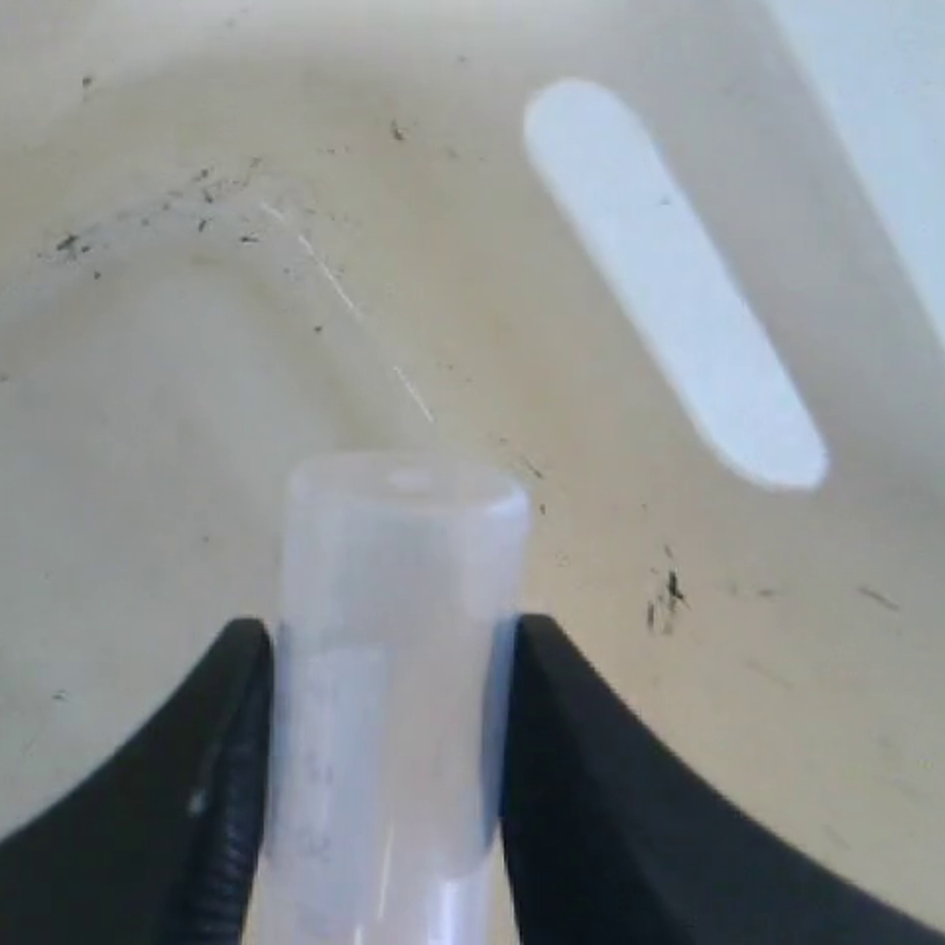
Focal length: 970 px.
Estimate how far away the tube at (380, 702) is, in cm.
11.4
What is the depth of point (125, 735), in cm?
22.7
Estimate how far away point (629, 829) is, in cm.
7.5
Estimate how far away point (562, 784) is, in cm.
9.3
